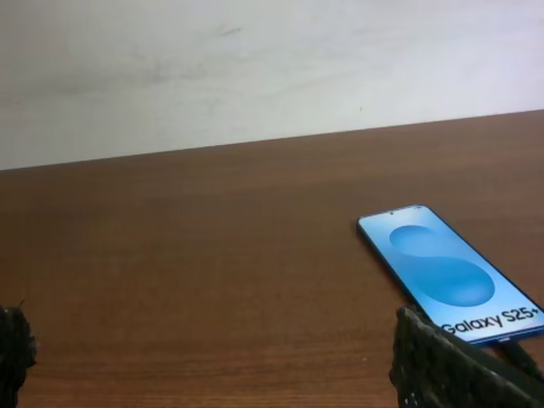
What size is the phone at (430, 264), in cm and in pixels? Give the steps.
True span ≈ 15.8 cm
Edge pixels: (374, 214), (514, 339)
Span in the image = √((514 − 374)² + (339 − 214)²) = 188 px
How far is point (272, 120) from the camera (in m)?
0.61
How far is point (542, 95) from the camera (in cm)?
54.9
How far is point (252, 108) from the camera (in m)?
0.60
